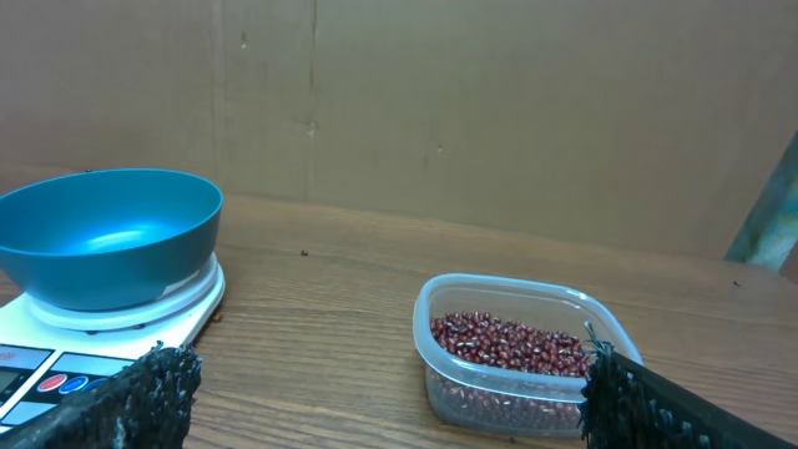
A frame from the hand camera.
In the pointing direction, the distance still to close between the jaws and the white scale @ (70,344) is 15.8 centimeters.
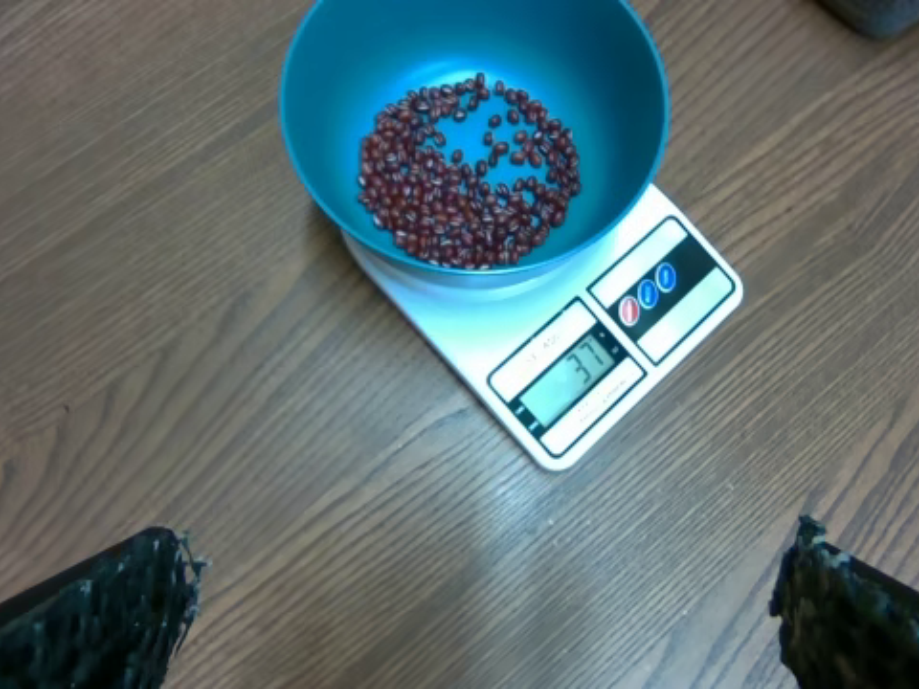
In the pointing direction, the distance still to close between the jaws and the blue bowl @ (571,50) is 27.5 centimeters.
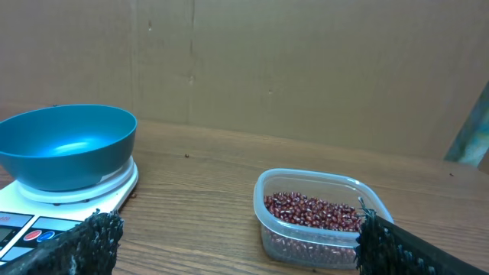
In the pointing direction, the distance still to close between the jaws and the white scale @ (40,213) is 15.6 centimeters.
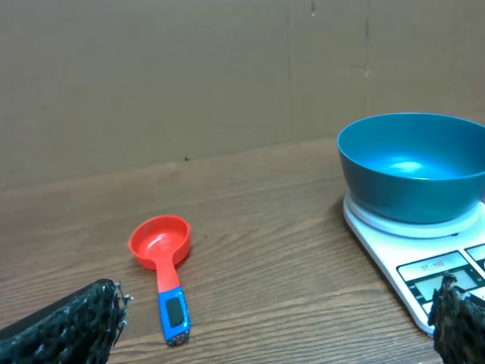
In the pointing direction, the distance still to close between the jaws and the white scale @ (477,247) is 18.2 centimeters.
